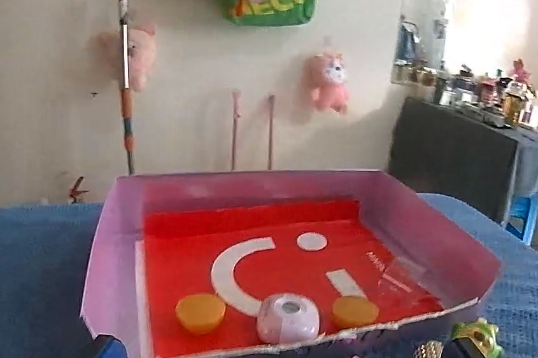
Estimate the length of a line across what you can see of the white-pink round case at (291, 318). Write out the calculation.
Actual size ≈ 4.6 cm
Edge pixels: (256, 318), (319, 318)
Size in pixels = 319 - 256 = 63 px
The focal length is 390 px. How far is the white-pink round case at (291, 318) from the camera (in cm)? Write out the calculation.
Distance from the camera = focal length · actual size / size in pixels = 390 · 4.6 / 63 = 28.5 cm
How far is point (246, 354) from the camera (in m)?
0.225
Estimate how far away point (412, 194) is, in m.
0.415
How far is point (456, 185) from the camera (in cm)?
141.0
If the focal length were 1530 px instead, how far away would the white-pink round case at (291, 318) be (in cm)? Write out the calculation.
Distance from the camera = focal length · actual size / size in pixels = 1530 · 4.6 / 63 = 111.7 cm
